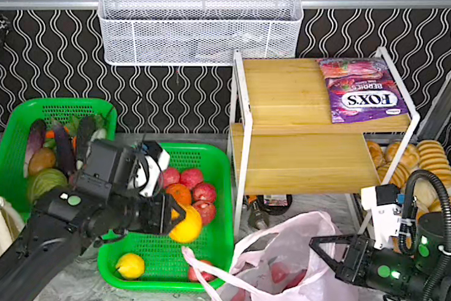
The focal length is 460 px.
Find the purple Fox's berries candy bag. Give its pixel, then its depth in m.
(359, 89), 0.798 m
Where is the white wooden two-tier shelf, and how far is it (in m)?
(299, 128), 0.790 m
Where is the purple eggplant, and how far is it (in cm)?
(37, 137), 117.5 cm
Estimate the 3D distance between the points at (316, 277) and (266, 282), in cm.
25.6
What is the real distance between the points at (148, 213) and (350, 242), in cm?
29.6
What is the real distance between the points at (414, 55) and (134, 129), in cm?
71.8
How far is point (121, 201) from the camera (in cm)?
66.0
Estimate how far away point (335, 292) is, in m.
0.794
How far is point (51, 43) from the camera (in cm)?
106.1
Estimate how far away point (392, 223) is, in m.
0.624
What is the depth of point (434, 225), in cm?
53.0
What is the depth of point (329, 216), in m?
0.719
